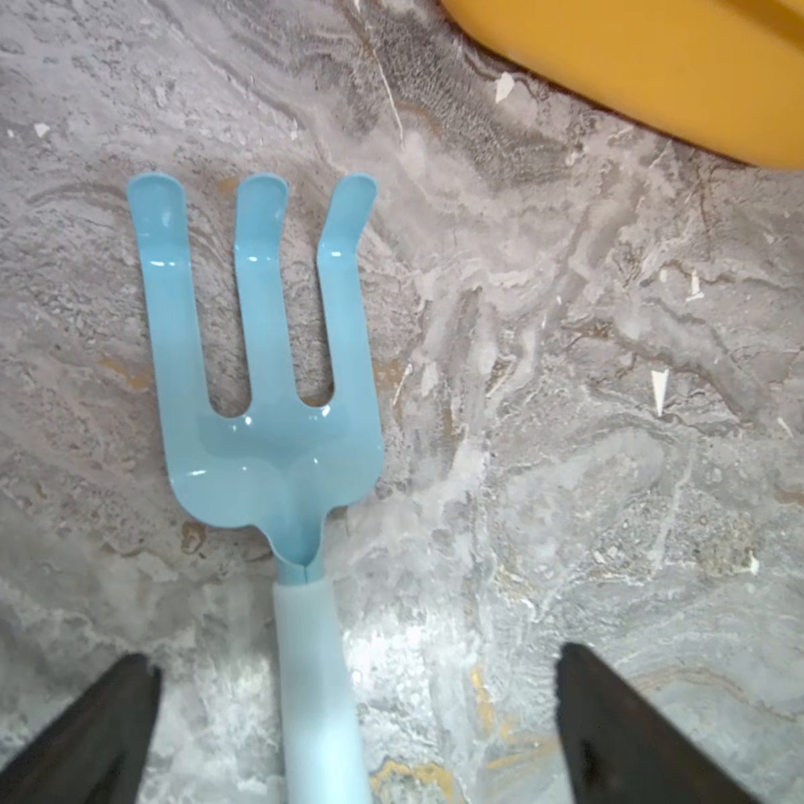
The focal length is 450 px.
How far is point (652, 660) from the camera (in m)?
0.18
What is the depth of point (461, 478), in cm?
16.0
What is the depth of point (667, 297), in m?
0.19
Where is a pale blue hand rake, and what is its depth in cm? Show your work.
Location: (269, 467)
Opposite edges: (174, 490), (372, 485)
Span in the image = √((372 - 174)² + (490 - 485)²) = 198 px
Physical span ≈ 6.0 cm
Distance from the camera = focal length · physical span / span in the image = 450 · 6.0 / 198 = 13.6 cm
